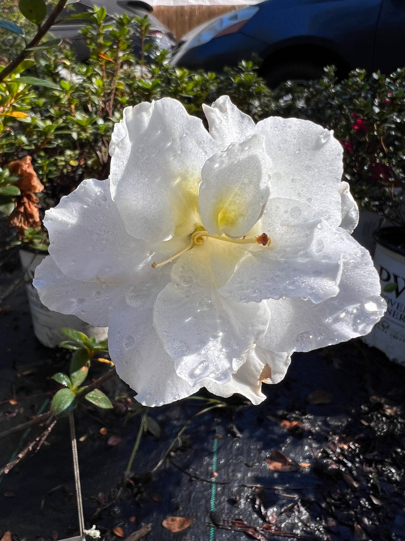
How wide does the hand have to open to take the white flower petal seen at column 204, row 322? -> From the image, the width of the white flower petal seen at column 204, row 322 is estimated at 0.025 m.
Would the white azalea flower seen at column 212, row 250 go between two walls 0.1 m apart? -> Yes
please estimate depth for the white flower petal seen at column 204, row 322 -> The distance from the camera to the white flower petal seen at column 204, row 322 is 0.152 m.
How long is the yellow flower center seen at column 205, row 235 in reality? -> Judging from the image, the yellow flower center seen at column 205, row 235 is about 0.028 m long.
